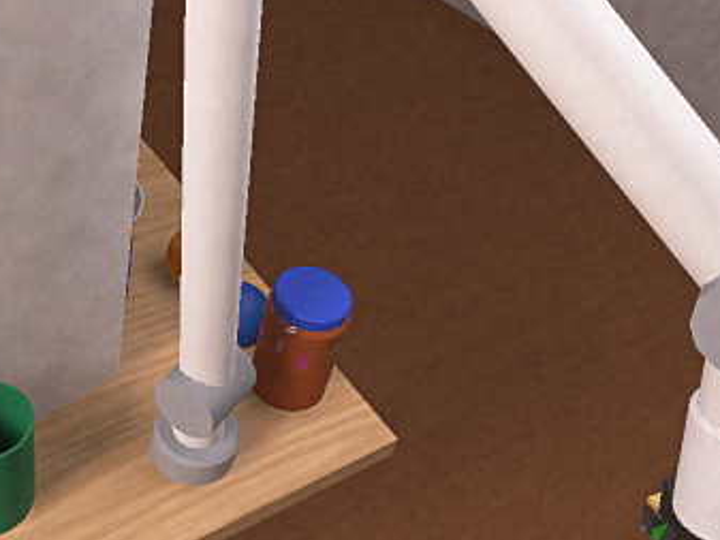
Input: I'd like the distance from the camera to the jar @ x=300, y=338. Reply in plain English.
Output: Close to 722 mm.
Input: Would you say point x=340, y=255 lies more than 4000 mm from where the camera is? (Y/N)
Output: N
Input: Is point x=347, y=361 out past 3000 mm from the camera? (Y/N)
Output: N
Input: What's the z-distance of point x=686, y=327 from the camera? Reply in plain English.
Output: 2389 mm.
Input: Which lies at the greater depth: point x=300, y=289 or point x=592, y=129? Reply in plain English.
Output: Point x=300, y=289, by depth.
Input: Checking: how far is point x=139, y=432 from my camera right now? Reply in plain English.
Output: The camera is 733 mm from point x=139, y=432.
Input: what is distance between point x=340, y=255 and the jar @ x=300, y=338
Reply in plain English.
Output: Straight line: 1535 mm.
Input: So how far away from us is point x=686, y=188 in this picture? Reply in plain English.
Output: About 395 mm from the camera.
